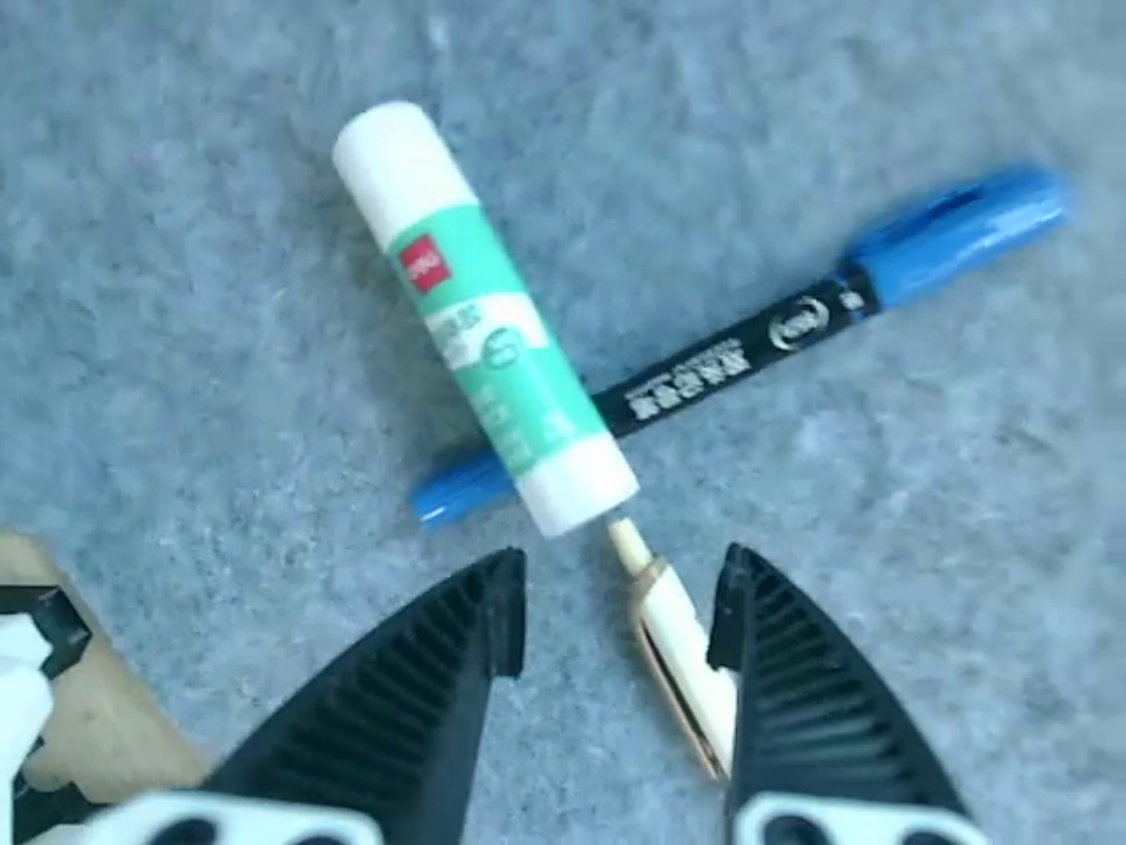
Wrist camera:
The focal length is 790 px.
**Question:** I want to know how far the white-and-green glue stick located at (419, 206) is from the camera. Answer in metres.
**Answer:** 0.136 metres

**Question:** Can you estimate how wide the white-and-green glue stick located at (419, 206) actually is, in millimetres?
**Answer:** 18 millimetres

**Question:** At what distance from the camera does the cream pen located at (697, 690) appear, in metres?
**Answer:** 0.158 metres

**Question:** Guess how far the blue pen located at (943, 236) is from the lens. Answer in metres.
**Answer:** 0.150 metres

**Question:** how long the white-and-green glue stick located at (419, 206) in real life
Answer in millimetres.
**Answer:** 80 millimetres

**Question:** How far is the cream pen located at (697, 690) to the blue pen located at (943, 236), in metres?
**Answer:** 0.099 metres

